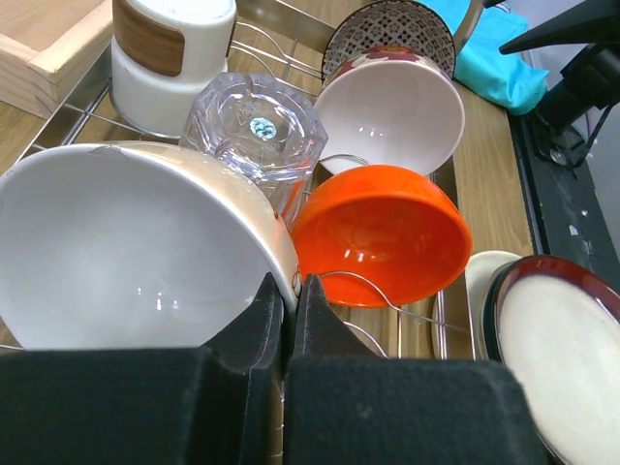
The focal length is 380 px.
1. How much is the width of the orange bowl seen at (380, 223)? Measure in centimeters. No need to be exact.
10 cm
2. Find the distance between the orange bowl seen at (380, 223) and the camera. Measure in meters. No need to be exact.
0.24 m
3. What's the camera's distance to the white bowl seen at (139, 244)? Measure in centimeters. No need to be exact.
16 cm
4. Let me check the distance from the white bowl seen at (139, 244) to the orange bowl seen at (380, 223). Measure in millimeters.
141 mm
